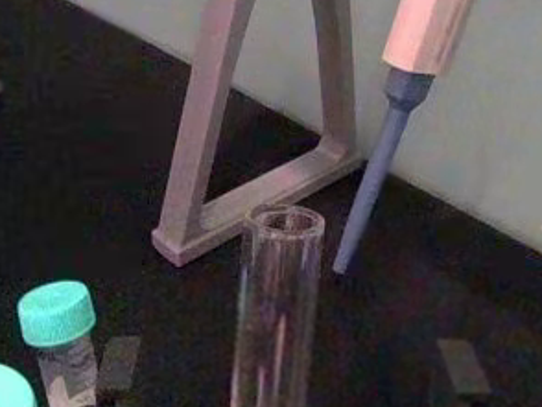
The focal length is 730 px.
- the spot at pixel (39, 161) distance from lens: 494 mm.
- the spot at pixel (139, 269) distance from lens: 417 mm.
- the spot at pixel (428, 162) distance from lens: 488 mm.
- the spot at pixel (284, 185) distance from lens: 466 mm.
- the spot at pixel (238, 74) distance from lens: 588 mm.
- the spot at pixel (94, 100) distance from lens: 569 mm.
